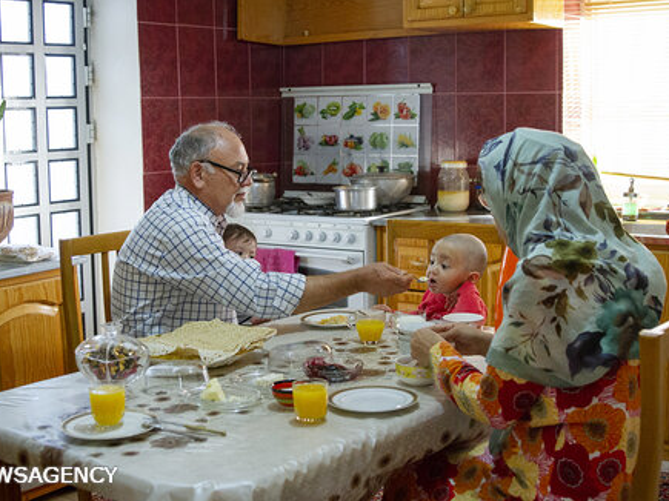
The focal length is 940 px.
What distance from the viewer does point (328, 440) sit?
66.4 inches

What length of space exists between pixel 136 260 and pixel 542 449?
4.01 ft

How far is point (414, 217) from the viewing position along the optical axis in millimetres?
4276

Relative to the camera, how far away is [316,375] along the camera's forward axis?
2056 mm

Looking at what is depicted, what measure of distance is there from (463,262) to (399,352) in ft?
1.26

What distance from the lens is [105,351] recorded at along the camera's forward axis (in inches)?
73.1

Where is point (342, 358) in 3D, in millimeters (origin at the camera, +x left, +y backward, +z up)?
(-17, -2160, -249)

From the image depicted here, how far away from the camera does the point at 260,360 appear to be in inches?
86.5

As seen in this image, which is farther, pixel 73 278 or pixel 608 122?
pixel 608 122

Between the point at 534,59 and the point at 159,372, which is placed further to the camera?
the point at 534,59

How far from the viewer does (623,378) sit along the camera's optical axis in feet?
5.67

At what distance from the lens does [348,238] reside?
13.7 feet

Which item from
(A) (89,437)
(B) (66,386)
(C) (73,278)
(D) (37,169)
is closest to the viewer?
(A) (89,437)

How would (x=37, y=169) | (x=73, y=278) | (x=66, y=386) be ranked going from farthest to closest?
(x=37, y=169)
(x=73, y=278)
(x=66, y=386)

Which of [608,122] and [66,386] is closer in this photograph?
[66,386]

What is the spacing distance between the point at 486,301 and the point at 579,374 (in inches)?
85.8

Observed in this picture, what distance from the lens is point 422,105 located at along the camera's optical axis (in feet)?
15.4

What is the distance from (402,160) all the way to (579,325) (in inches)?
124

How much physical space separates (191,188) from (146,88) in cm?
181

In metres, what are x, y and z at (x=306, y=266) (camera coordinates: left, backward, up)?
(0.13, -4.36, -0.07)

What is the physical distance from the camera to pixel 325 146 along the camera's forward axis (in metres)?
5.01

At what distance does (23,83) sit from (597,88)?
2.59 m

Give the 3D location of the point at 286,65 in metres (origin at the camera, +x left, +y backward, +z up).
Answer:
(0.26, -5.15, 1.03)
